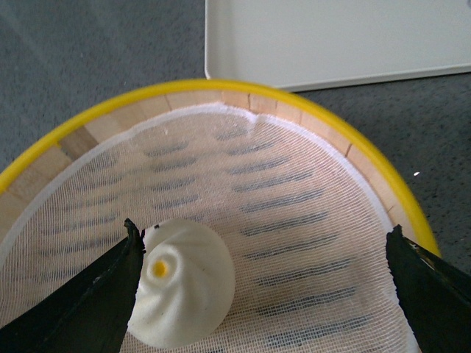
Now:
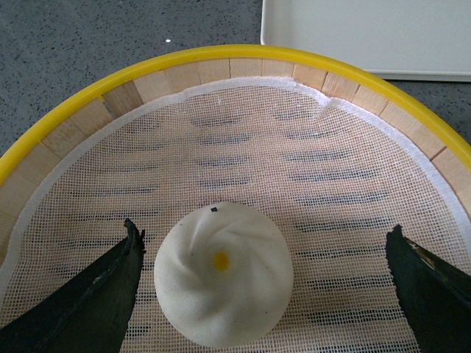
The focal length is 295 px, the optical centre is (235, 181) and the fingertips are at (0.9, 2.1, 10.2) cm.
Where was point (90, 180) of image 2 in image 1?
[58, 218]
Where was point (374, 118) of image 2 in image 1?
[296, 127]
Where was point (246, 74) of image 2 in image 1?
[183, 105]
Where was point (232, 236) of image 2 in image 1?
[169, 247]
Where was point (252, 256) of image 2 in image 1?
[188, 261]
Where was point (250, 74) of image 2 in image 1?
[187, 105]
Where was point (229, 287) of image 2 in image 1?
[169, 290]
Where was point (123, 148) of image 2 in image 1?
[85, 186]
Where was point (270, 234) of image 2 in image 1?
[207, 241]
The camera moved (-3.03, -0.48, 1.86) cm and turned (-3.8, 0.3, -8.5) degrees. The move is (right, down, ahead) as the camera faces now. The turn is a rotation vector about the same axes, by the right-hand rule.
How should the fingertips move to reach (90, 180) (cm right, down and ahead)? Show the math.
Same point in image 1: (58, 218)
Lens distortion: small
With the camera's turn undone = (58, 218) rotated by (3.8, -0.3, 8.5) degrees = (54, 172)
Parallax in x = 54 - 90 = -36 px
Pixels from centre = 54 - 235 = -181 px
Depth = (focal length · move right - pixels from centre · move ahead) / parallax = (295 · (-3.03) - (-181) · 1.86) / (-36) = (-893.85 - (-336.66)) / (-36) = -557.19 / (-36) = 15.5 cm
Right of the camera = (x - centre x) · depth / focal length = (90 - 235) · 15.5 / 295 = -7.6 cm
Down from the camera = (y - centre y) · depth / focal length = (180 - 181) · 15.5 / 295 = -0.1 cm
From the fingertips = (right, down, depth) - fingertips = (-7.6, -0.1, 15.5) - (0.9, 2.1, 10.2) = (-8.5, -2.2, 5.3) cm
Would closing now pinch that exact spot? no
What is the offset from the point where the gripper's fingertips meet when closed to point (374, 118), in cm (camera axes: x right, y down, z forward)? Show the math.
Same point in image 1: (296, 127)
Lens distortion: small
With the camera's turn undone = (296, 127) rotated by (3.8, -0.3, 8.5) degrees = (304, 116)
Parallax in x = 304 - 374 = -70 px
Pixels from centre = 304 - 235 = 69 px
Depth = (focal length · move right - pixels from centre · move ahead) / parallax = (295 · (-3.03) - 69 · 1.86) / (-70) = (-893.85 - 128.34) / (-70) = -1022.19 / (-70) = 14.6 cm
Right of the camera = (x - centre x) · depth / focal length = (374 - 235) · 14.6 / 295 = 6.9 cm
Down from the camera = (y - centre y) · depth / focal length = (118 - 181) · 14.6 / 295 = -3.1 cm
From the fingertips = (right, down, depth) - fingertips = (6.9, -3.1, 14.6) - (0.9, 2.1, 10.2) = (6.0, -5.2, 4.4) cm
Would closing now pinch that exact spot? no
